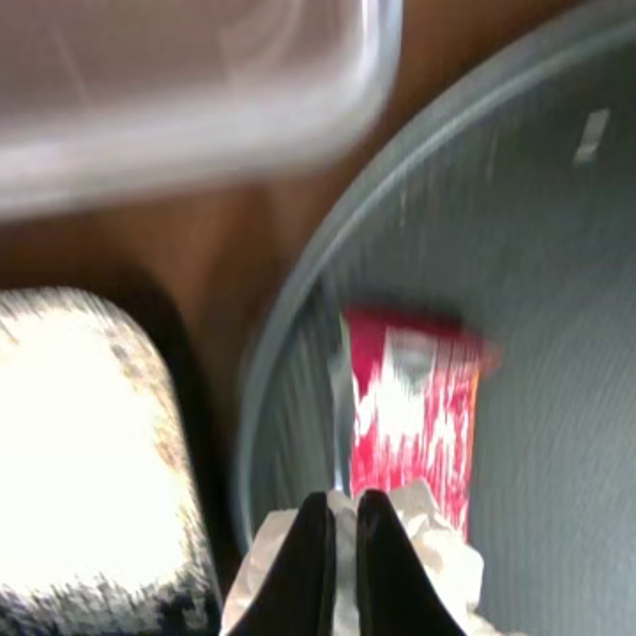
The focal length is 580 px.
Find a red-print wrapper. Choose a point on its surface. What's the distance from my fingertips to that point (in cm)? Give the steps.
Where the fingertips would meet: at (347, 522), depth ≈ 9.5 cm
Red-print wrapper: at (416, 355), depth ≈ 20.6 cm
Ahead = object depth - fingertip depth = 20.6 - 9.5 = 11.1 cm
Right of the fingertips ≈ 2.3 cm
Down from the fingertips ≈ -2.1 cm
Straight-line distance = √(ahead² + right² + down²) = √(11.1² + 2.3² + (-2.1)²) = 11.5 cm
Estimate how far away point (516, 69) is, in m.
0.173
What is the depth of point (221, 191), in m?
0.195
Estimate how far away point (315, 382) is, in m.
0.216
